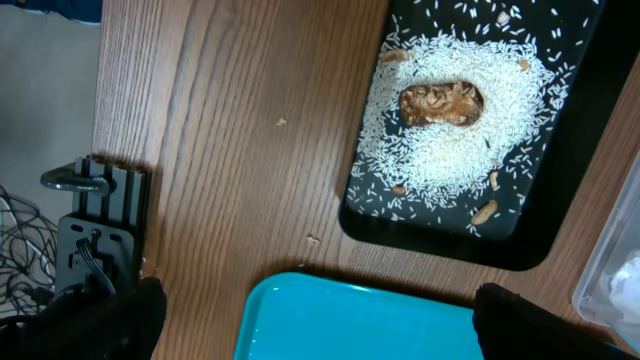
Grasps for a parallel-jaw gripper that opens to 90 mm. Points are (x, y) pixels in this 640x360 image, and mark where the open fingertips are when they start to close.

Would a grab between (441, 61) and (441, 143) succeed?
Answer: Yes

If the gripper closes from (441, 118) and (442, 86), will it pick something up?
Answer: No

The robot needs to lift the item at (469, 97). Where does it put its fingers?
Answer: [[439, 143], [444, 59]]

